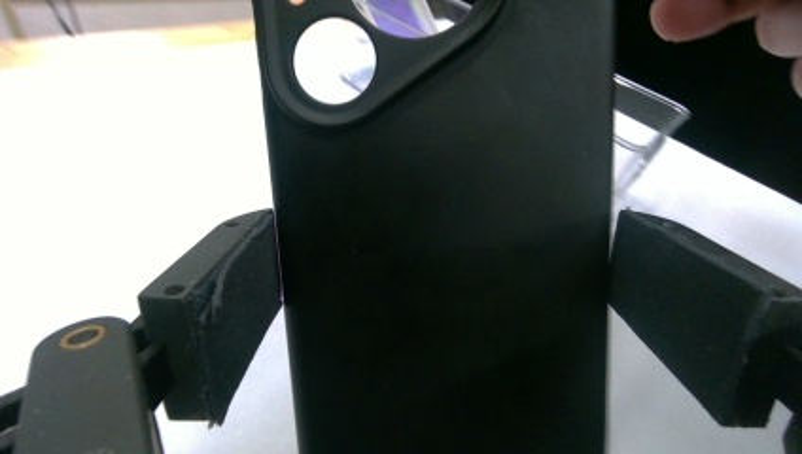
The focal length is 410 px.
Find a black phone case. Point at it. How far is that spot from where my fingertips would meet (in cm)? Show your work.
Where the fingertips would meet: pixel (438, 250), depth ~ 11.2 cm
Black phone case: pixel (441, 176), depth ~ 8.8 cm
Forward = object depth - fingertip depth = 8.8 - 11.2 = -2.4 cm
Right of the fingertips ~ -0.2 cm
Down from the fingertips ~ -1.7 cm
Distance = sqrt(forward**2 + right**2 + down**2) = sqrt((-2.4)**2 + (-0.2)**2 + (-1.7)**2) = 2.9 cm
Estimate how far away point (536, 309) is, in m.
0.088
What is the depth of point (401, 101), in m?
0.087
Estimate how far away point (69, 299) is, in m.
0.177
